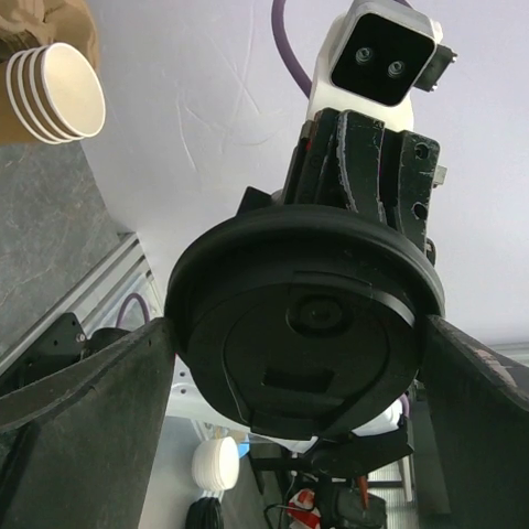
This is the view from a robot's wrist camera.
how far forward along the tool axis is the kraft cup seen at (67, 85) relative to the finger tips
Around 33.8 cm to go.

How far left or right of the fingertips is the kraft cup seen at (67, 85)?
21.7 cm left, more or less.

